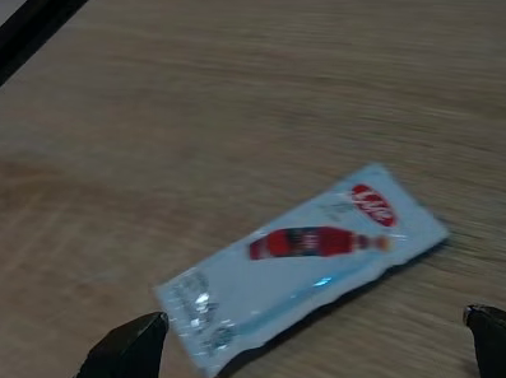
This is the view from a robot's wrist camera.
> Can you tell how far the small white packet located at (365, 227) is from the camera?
15.2cm.
